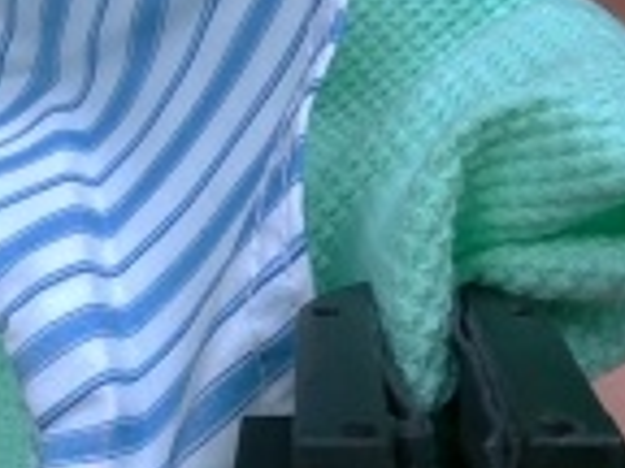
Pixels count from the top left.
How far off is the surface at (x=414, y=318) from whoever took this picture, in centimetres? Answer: 10.0 centimetres
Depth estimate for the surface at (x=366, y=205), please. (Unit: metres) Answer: 0.116 metres
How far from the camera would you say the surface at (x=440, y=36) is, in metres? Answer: 0.129 metres
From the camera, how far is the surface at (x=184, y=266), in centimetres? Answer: 12.6 centimetres
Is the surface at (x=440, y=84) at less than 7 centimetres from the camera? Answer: nope
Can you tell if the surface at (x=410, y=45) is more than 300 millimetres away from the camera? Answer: nope
